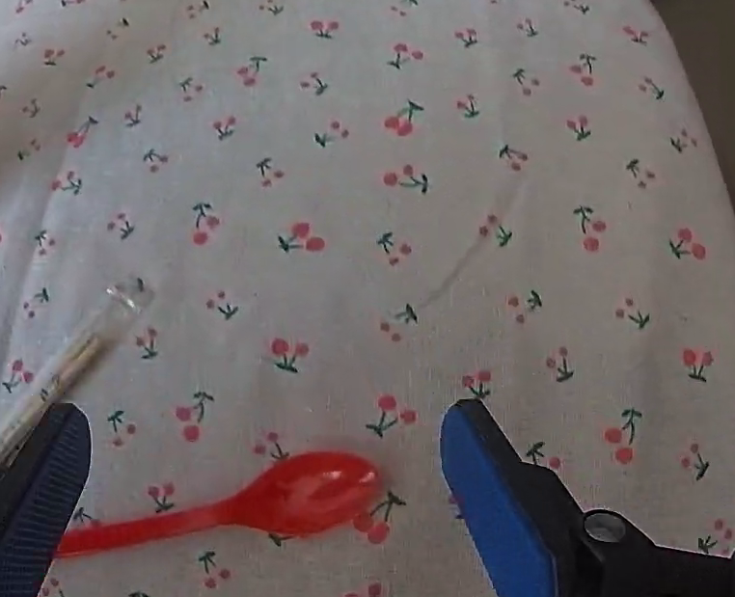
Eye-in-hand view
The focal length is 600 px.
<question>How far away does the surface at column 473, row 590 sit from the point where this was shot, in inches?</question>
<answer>About 6.9 in.</answer>
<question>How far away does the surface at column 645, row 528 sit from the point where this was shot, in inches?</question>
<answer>About 6.9 in.</answer>
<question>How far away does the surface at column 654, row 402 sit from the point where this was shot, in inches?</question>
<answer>About 7.5 in.</answer>
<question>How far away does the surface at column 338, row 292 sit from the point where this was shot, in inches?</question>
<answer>About 8.5 in.</answer>
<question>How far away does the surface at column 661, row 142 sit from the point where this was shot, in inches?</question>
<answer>About 8.7 in.</answer>
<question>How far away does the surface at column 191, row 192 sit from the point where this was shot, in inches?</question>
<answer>About 9.2 in.</answer>
